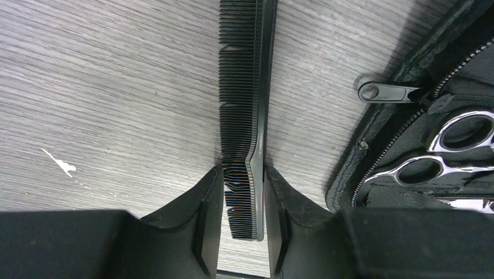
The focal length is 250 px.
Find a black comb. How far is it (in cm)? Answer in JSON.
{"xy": [247, 15], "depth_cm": 9.5}
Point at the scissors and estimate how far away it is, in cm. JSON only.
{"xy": [479, 139], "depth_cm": 12.1}
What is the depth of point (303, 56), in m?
0.106
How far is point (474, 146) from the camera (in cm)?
12.2
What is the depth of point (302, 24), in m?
0.098
